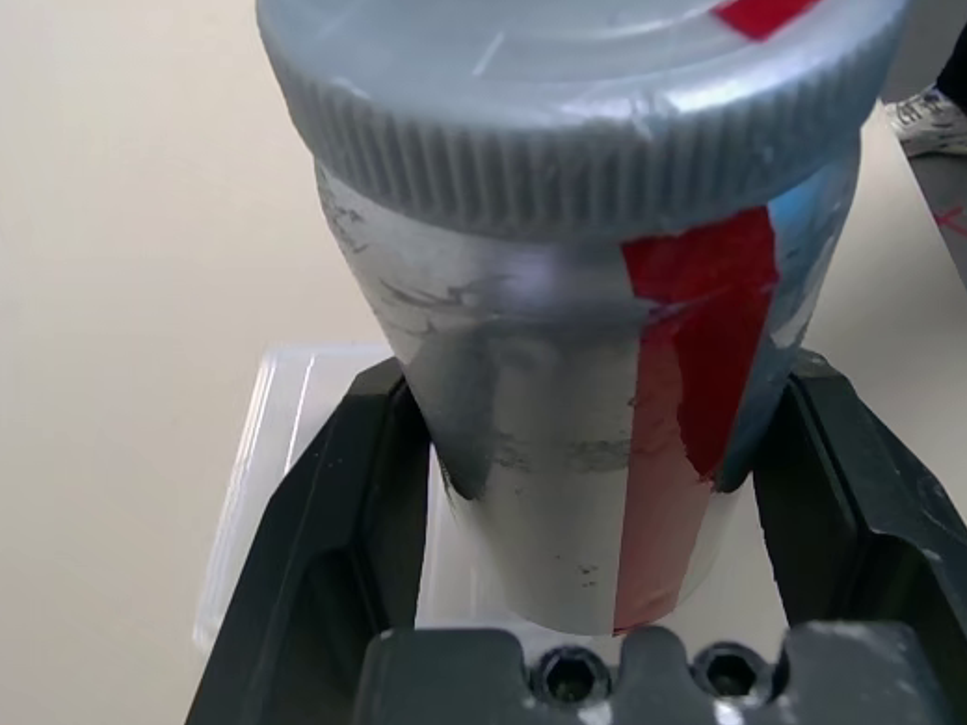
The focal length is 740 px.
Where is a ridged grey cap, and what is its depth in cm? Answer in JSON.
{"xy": [506, 62], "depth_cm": 5.4}
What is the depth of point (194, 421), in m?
0.281
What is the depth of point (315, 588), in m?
0.084
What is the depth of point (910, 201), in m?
0.323
